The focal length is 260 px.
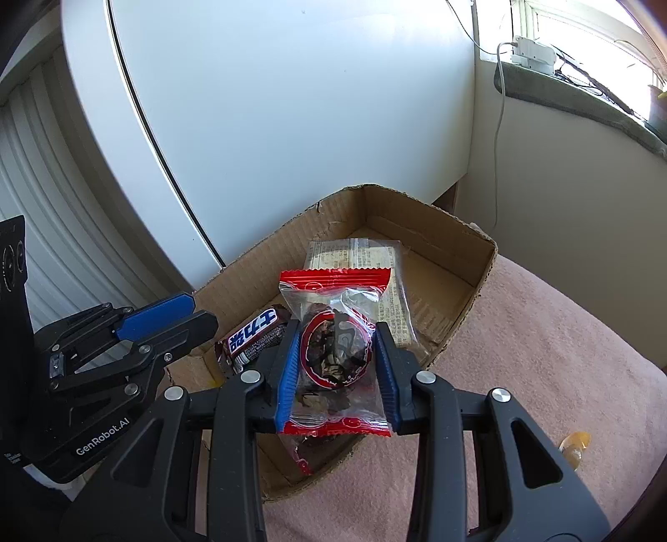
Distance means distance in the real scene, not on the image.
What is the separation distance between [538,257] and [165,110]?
0.765 meters

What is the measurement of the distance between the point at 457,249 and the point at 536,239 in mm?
478

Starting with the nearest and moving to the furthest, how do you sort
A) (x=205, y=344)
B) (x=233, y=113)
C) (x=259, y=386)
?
1. (x=259, y=386)
2. (x=233, y=113)
3. (x=205, y=344)

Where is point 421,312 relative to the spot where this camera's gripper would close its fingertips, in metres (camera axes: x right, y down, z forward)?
(0.077, 0.008, 0.091)

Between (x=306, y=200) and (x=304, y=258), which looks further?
(x=306, y=200)

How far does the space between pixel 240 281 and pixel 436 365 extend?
187 millimetres

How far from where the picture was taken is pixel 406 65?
27.5 centimetres

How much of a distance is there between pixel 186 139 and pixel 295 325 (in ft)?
0.575

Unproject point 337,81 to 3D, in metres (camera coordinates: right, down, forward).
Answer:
(0.002, -0.199, 0.230)

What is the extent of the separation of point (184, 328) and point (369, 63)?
325mm

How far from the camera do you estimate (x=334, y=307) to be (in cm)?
10.9

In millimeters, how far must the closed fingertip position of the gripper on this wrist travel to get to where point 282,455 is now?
120

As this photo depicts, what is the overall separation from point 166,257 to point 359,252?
0.174 m

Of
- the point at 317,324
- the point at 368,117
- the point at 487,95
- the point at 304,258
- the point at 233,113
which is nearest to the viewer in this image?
the point at 317,324

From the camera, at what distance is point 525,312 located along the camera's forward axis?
198 mm

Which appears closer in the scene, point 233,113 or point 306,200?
point 233,113

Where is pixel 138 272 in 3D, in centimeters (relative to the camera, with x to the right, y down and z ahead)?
(-29.1, 1.4, 29.9)

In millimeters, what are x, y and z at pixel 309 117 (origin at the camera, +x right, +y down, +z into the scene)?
(-27, -152, 236)

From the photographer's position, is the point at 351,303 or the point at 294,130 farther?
the point at 294,130

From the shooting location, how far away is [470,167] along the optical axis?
570 mm

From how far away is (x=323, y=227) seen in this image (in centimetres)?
27.0

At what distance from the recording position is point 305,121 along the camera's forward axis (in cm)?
23.6

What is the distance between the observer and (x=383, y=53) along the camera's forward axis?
9.51 inches

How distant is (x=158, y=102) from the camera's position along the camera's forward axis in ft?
0.433

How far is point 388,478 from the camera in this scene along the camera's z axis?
133 millimetres

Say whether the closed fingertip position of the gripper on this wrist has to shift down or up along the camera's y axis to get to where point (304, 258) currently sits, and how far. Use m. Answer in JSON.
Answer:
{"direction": "up", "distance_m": 0.042}

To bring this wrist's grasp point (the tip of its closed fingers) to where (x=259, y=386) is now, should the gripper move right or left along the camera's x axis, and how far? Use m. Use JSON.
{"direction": "left", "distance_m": 0.025}
